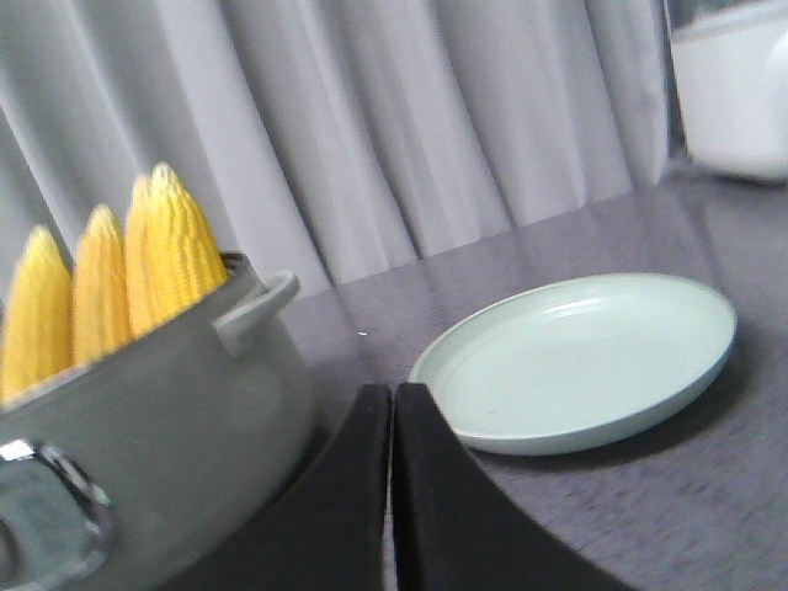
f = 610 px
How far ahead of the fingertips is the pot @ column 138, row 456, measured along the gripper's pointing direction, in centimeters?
16.2 cm
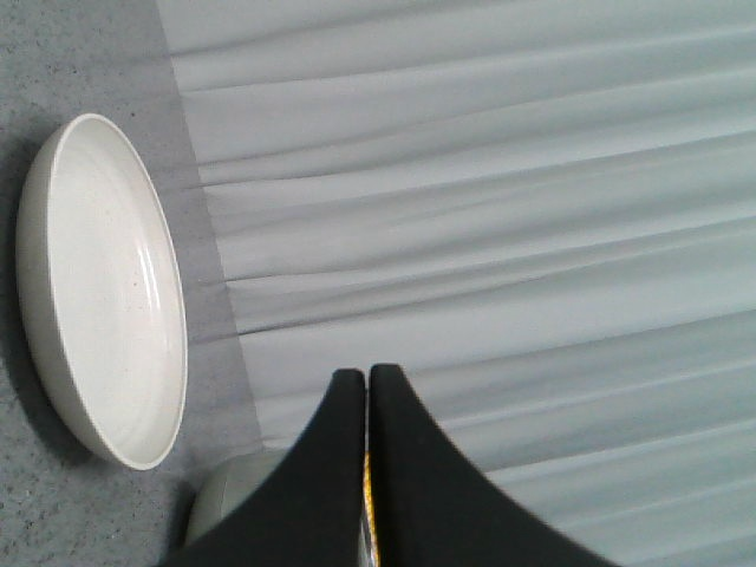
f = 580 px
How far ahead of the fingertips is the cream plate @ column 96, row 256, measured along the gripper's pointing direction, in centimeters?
23.0 cm
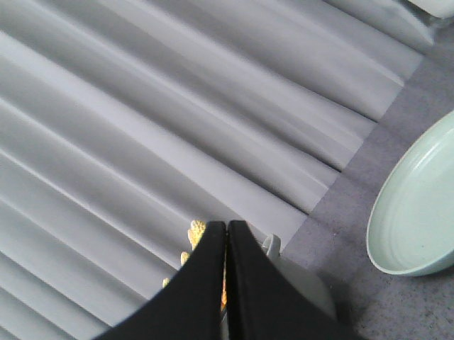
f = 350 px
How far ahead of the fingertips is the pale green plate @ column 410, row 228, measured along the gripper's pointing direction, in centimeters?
22.2 cm
